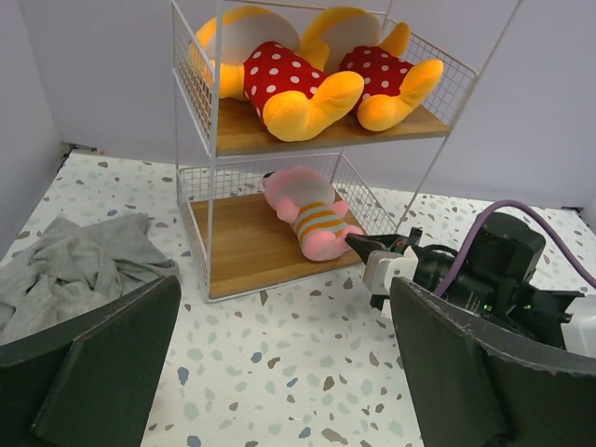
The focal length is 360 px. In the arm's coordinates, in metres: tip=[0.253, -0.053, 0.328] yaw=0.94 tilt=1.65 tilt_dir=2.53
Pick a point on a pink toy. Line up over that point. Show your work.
Pink toy: at (299, 193)
Going straight down, the gripper lands: below the picture
Gap right in the picture ~ 0.048 m
Gap up in the picture ~ 0.352 m
Picture right, in the arm's axes = (cos(yaw), sin(yaw)) = (cos(0.94), sin(0.94)) = (0.590, 0.808)
Picture up, in the arm's axes = (-sin(yaw), cos(yaw)) = (-0.808, 0.590)
Move = gap right * picture right + gap up * picture up = 0.048 * (0.590, 0.808) + 0.352 * (-0.808, 0.590) = (-0.256, 0.246) m
New position = tip + move = (0.253, -0.053) + (-0.256, 0.246) = (-0.003, 0.193) m
Length of the move = sqrt((-0.256)**2 + 0.246**2) = 0.355 m
Lined up before the move (within 0.02 m)? 0.355 >= 0.02, so no
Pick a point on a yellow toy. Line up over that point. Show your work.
Yellow toy: at (398, 86)
Going straight down, the gripper lands: below the picture
Gap right in the picture ~ 0.111 m
Gap up in the picture ~ 0.283 m
Picture right, in the arm's axes = (cos(yaw), sin(yaw)) = (cos(0.94), sin(0.94)) = (0.590, 0.808)
Picture up, in the arm's axes = (-sin(yaw), cos(yaw)) = (-0.808, 0.590)
Move = gap right * picture right + gap up * picture up = 0.111 * (0.590, 0.808) + 0.283 * (-0.808, 0.590) = (-0.163, 0.257) m
New position = tip + move = (0.253, -0.053) + (-0.163, 0.257) = (0.090, 0.204) m
Length of the move = sqrt((-0.163)**2 + 0.257**2) = 0.304 m
Lined up before the move (within 0.02 m)? 0.304 >= 0.02, so no
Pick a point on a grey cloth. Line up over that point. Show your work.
Grey cloth: at (77, 267)
Going straight down, the gripper lands: below the picture
Gap right in the picture ~ -0.211 m
Gap up in the picture ~ 0.184 m
Picture right, in the arm's axes = (cos(yaw), sin(yaw)) = (cos(0.94), sin(0.94)) = (0.590, 0.808)
Picture up, in the arm's axes = (-sin(yaw), cos(yaw)) = (-0.808, 0.590)
Move = gap right * picture right + gap up * picture up = -0.211 * (0.590, 0.808) + 0.184 * (-0.808, 0.590) = (-0.273, -0.062) m
New position = tip + move = (0.253, -0.053) + (-0.273, -0.062) = (-0.020, -0.115) m
Length of the move = sqrt((-0.273)**2 + (-0.062)**2) = 0.280 m
Lined up before the move (within 0.02 m)? 0.280 >= 0.02, so no
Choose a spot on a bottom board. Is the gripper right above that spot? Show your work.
Bottom board: at (257, 255)
Going straight down, the gripper lands: below the picture
Gap right in the picture ~ -0.002 m
Gap up in the picture ~ 0.281 m
Picture right, in the arm's axes = (cos(yaw), sin(yaw)) = (cos(0.94), sin(0.94)) = (0.590, 0.808)
Picture up, in the arm's axes = (-sin(yaw), cos(yaw)) = (-0.808, 0.590)
Move = gap right * picture right + gap up * picture up = -0.002 * (0.590, 0.808) + 0.281 * (-0.808, 0.590) = (-0.228, 0.164) m
New position = tip + move = (0.253, -0.053) + (-0.228, 0.164) = (0.025, 0.111) m
Length of the move = sqrt((-0.228)**2 + 0.164**2) = 0.281 m
Lined up (within 0.02 m)? 0.281 >= 0.02, so no
